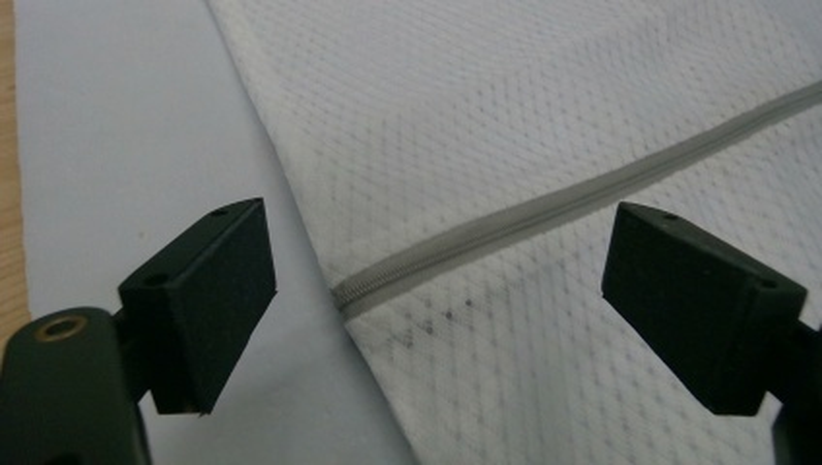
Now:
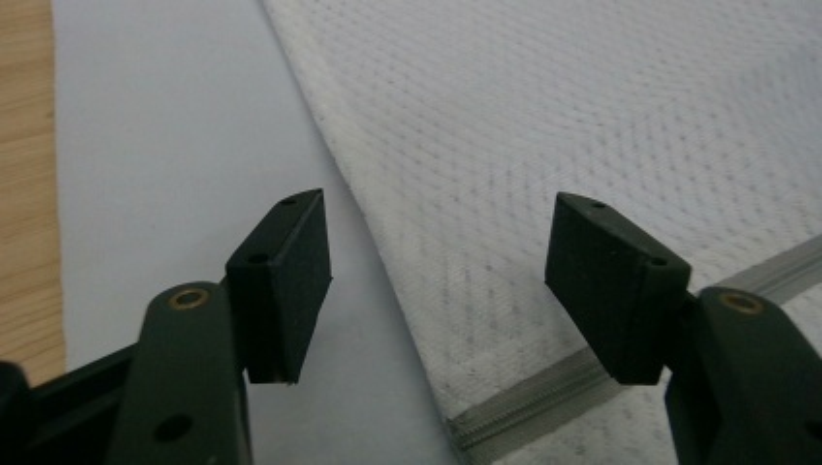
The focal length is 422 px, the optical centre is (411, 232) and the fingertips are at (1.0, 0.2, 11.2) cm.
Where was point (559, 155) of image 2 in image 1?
[442, 103]
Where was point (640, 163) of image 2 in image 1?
[509, 109]
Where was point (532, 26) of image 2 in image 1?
[434, 6]
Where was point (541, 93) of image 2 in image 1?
[435, 59]
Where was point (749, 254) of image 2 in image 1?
[585, 172]
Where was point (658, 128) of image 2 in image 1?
[526, 82]
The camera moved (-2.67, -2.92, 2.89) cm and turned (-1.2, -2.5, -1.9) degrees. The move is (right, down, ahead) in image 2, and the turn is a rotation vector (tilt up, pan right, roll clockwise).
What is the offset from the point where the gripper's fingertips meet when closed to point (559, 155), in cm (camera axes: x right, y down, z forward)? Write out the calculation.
In image 1: (442, 103)
Lens distortion: small
With the camera's turn undone = (442, 103) rotated by (1.2, 2.5, 1.9) degrees = (465, 94)
Parallax in x = 465 - 559 = -94 px
Pixels from centre = 465 - 411 = 54 px
Depth = (focal length * move right - pixels from centre * move ahead) / parallax = (422 * (-2.67) - 54 * 2.89) / (-94) = (-1126.74 - 156.06) / (-94) = -1282.8 / (-94) = 13.6 cm
Right of the camera = (x - centre x) * depth / focal length = (559 - 411) * 13.6 / 422 = 4.8 cm
Down from the camera = (y - centre y) * depth / focal length = (155 - 232) * 13.6 / 422 = -2.5 cm
Offset = (right, down, depth) - fingertips = (4.8, -2.5, 13.6) - (1.0, 0.2, 11.2) = (3.8, -2.7, 2.4) cm
Between the fingers? no
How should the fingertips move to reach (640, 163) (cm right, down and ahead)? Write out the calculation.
In image 1: (509, 109)
Lens distortion: small
With the camera's turn undone = (509, 109) rotated by (1.2, 2.5, 1.9) degrees = (534, 102)
Parallax in x = 534 - 640 = -106 px
Pixels from centre = 534 - 411 = 123 px
Depth = (focal length * move right - pixels from centre * move ahead) / parallax = (422 * (-2.67) - 123 * 2.89) / (-106) = (-1126.74 - 355.47) / (-106) = -1482.21 / (-106) = 14.0 cm
Right of the camera = (x - centre x) * depth / focal length = (640 - 411) * 14.0 / 422 = 7.6 cm
Down from the camera = (y - centre y) * depth / focal length = (163 - 232) * 14.0 / 422 = -2.3 cm
Offset = (right, down, depth) - fingertips = (7.6, -2.3, 14.0) - (1.0, 0.2, 11.2) = (6.6, -2.5, 2.8) cm
Between the fingers? no
